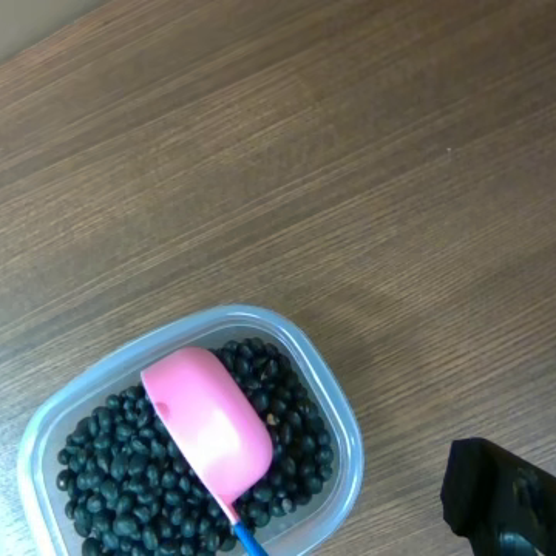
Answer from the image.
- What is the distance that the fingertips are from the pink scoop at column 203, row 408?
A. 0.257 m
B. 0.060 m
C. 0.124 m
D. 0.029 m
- C. 0.124 m
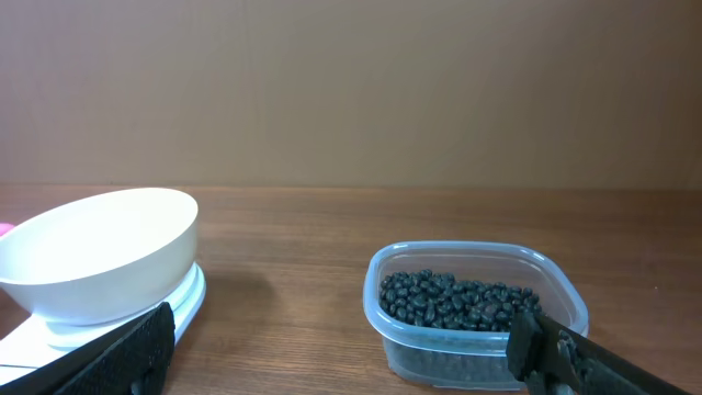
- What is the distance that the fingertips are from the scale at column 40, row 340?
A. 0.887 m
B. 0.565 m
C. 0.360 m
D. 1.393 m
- C. 0.360 m
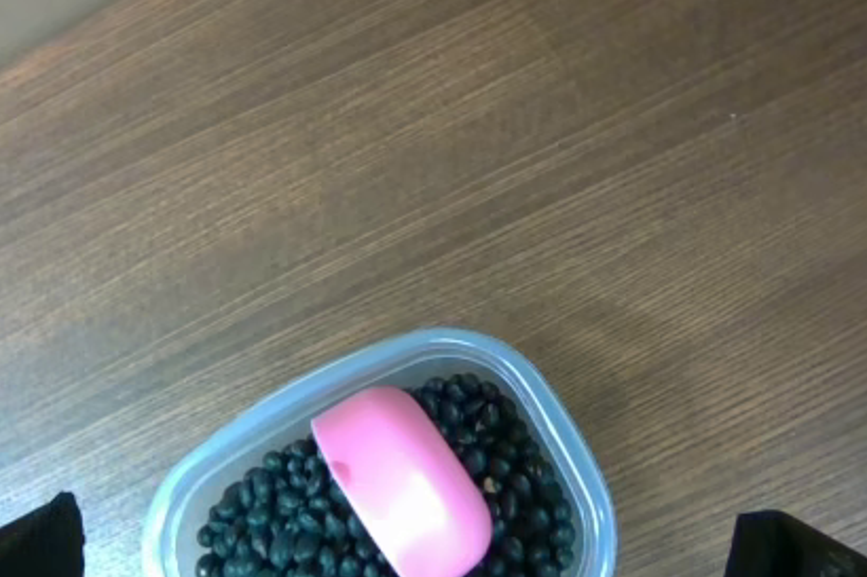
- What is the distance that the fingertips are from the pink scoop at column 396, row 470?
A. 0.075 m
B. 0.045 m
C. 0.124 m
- C. 0.124 m
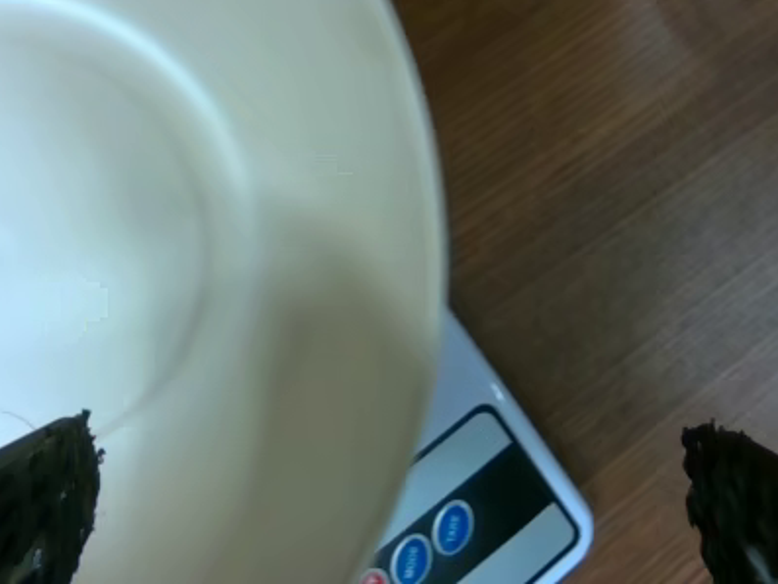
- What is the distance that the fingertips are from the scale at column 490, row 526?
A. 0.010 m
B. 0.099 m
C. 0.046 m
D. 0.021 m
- B. 0.099 m
